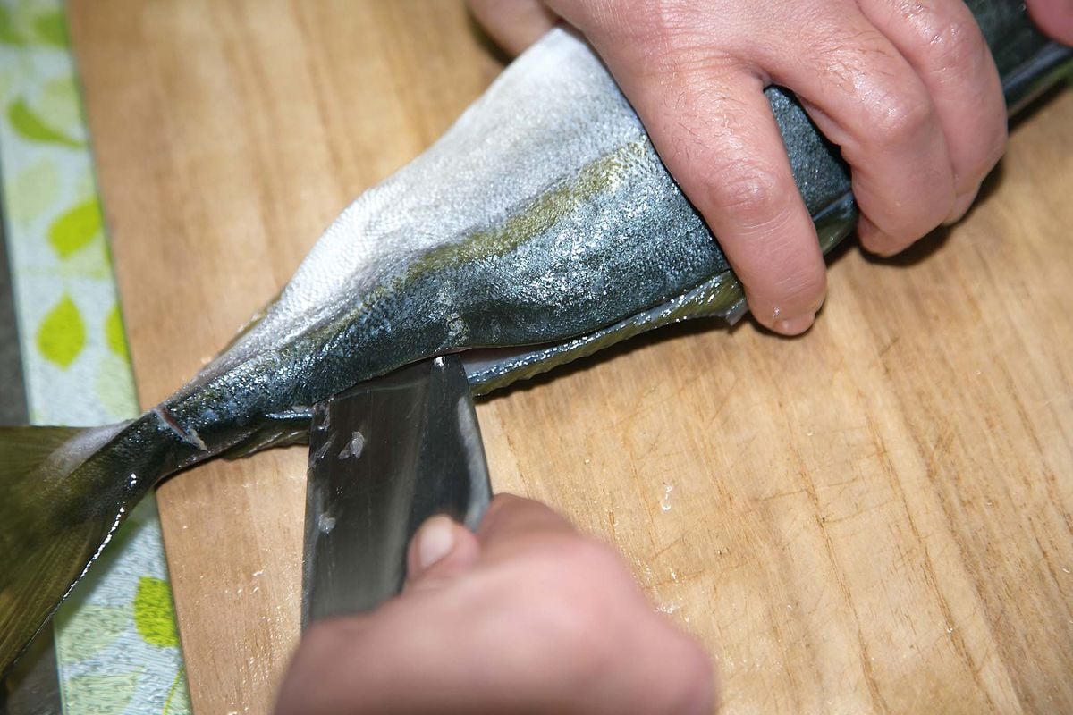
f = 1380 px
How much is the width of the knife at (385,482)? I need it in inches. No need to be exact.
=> Close to 2 in.
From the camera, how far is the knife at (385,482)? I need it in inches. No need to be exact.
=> The camera is 13 in from the knife at (385,482).
